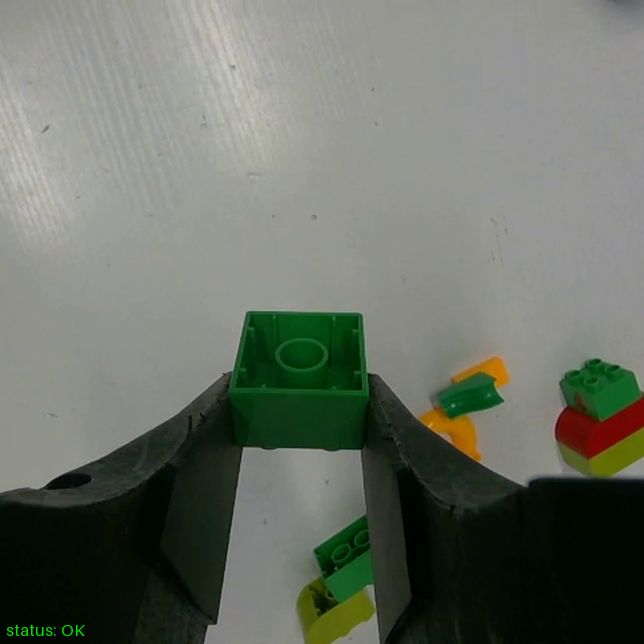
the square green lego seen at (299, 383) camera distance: 128 millimetres.
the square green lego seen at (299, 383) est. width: 33 millimetres.
